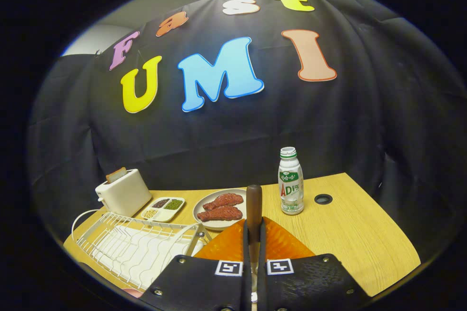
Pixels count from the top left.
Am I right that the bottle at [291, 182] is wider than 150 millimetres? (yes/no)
No.
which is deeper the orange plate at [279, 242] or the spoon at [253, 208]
The spoon is the more distant one.
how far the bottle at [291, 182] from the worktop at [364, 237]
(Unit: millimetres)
Around 232 millimetres.
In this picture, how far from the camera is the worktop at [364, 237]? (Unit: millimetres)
Maybe 228 millimetres.
